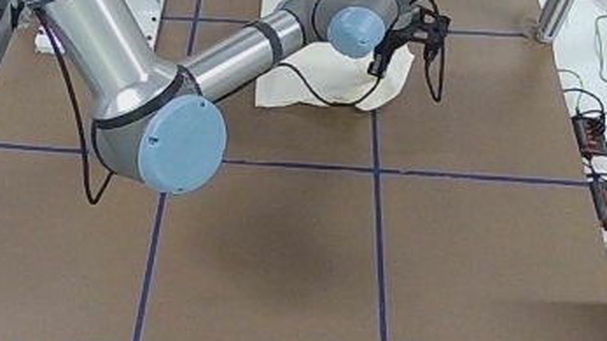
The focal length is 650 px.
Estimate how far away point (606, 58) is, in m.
1.56
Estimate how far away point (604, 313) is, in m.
1.06
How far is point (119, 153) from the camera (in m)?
0.75
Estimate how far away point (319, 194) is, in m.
1.20
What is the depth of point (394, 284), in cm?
109.7
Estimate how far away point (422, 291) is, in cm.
108.9
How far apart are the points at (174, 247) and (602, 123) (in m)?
0.94
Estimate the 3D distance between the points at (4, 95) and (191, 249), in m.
0.54
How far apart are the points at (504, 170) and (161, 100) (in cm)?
78.2
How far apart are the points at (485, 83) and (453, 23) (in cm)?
17.7
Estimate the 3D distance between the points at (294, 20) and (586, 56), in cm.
91.0
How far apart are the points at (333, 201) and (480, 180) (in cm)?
28.6
